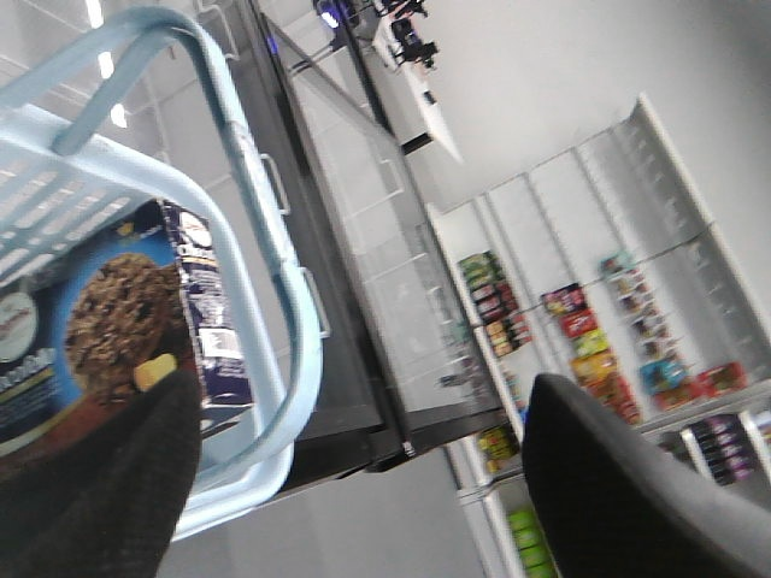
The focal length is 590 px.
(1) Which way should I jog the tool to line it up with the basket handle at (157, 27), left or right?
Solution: Left, as far as I can tell.
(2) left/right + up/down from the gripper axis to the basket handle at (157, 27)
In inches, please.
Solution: It's 3.1 inches to the left and 2.8 inches up in the gripper's frame.
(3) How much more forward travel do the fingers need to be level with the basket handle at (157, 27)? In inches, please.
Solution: Around 5.8 inches to go.
